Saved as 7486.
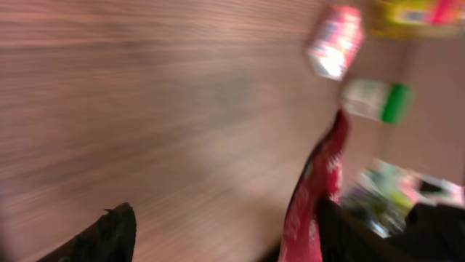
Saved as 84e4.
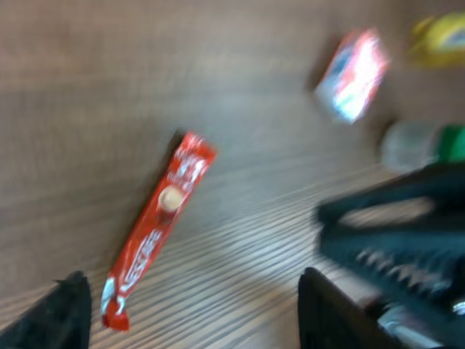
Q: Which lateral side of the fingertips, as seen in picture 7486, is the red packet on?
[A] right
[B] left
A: A
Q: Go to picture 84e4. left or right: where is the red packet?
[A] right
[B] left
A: B
